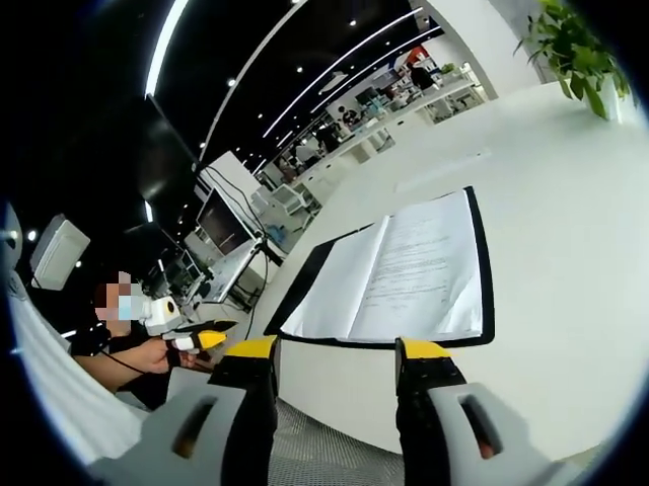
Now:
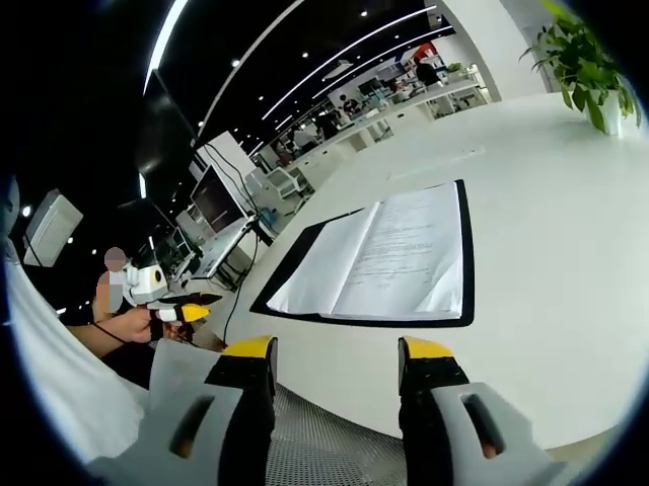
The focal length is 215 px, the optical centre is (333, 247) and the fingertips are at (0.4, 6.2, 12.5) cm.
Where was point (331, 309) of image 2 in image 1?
[347, 333]
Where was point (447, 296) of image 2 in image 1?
[467, 314]
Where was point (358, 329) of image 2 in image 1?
[374, 352]
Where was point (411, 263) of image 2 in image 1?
[427, 281]
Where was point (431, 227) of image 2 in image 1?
[445, 240]
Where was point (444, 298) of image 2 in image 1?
[464, 317]
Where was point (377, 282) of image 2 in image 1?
[394, 304]
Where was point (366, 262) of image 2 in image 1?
[380, 282]
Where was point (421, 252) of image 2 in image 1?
[436, 268]
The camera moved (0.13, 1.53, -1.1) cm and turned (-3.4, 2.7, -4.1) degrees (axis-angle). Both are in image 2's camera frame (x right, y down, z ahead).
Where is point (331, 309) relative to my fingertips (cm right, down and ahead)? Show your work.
Match in image 1: (347, 333)
Lens distortion: too large to triangulate
Estimated depth ≈ 31.8 cm
Right of the camera ≈ -0.3 cm
Down from the camera ≈ 9.5 cm
From the fingertips = (right, down, depth) - fingertips = (-0.3, 9.5, 31.8) - (0.4, 6.2, 12.5) = (-0.7, 3.3, 19.3) cm
Between the fingers? no
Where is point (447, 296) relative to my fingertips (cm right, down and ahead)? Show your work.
Match in image 1: (467, 314)
Lens distortion: too large to triangulate
Estimated depth ≈ 21.1 cm
Right of the camera ≈ 12.8 cm
Down from the camera ≈ 5.5 cm
From the fingertips = (right, down, depth) - fingertips = (12.8, 5.5, 21.1) - (0.4, 6.2, 12.5) = (12.4, -0.7, 8.6) cm
Between the fingers? no
